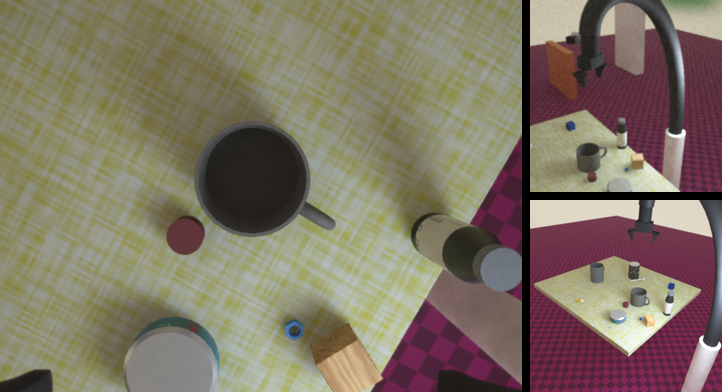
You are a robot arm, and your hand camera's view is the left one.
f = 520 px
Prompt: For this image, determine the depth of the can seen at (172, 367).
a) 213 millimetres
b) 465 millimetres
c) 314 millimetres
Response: b

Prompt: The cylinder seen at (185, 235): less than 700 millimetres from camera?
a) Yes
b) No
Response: a

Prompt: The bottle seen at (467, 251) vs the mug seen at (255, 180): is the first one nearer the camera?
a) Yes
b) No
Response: a

